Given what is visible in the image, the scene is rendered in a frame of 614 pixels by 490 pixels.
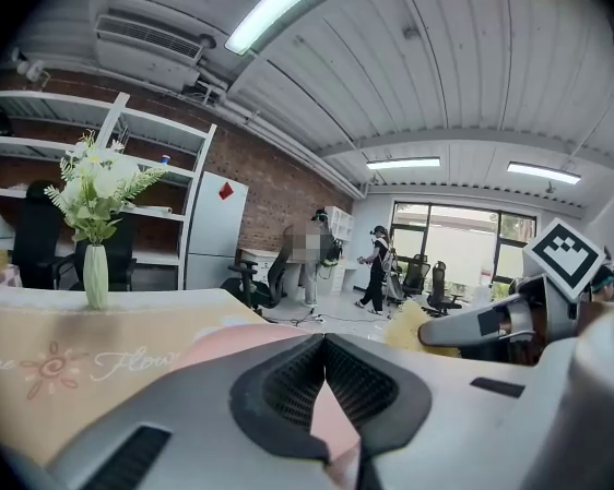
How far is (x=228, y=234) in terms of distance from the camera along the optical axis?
5.783 ft

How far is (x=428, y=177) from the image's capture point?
9.651ft

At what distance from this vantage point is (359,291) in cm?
397.9

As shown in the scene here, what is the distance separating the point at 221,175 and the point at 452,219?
4.662 meters

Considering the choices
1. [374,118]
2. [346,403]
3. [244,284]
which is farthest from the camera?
[374,118]

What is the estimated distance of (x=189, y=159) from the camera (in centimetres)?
175.7

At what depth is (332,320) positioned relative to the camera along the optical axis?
7.092 ft

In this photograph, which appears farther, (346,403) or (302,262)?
(302,262)

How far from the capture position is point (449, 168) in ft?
7.699

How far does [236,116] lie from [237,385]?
2718mm

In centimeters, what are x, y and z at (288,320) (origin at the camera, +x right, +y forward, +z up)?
(-23.6, 194.9, -94.1)

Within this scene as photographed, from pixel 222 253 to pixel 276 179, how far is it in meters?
1.671

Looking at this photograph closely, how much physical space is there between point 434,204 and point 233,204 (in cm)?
424.1

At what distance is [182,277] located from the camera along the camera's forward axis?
4.653 feet

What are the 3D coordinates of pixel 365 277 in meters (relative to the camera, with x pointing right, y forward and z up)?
(1.497, 4.020, -0.841)

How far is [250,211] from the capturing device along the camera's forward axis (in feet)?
8.358

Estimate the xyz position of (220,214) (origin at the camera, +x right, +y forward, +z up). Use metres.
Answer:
(-0.922, 1.662, 0.329)

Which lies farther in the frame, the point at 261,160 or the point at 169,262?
the point at 261,160

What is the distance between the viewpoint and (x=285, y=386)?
6.3 centimetres

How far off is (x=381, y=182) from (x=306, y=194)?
6.939 ft

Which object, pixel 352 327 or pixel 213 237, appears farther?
pixel 352 327

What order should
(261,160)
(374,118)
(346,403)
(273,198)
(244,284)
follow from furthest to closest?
(273,198), (261,160), (374,118), (244,284), (346,403)

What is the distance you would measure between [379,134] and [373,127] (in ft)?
0.661
